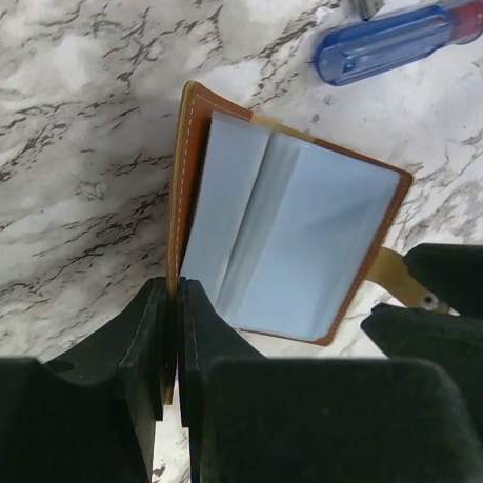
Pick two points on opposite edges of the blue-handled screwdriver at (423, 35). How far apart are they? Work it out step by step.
Physical size ≈ 2.2 cm
Edges: (415, 11), (429, 54)
Size in pixels = √((429 - 415)² + (54 - 11)²) = 45 px
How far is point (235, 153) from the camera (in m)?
0.163
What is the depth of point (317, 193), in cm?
18.9
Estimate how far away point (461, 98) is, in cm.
25.0
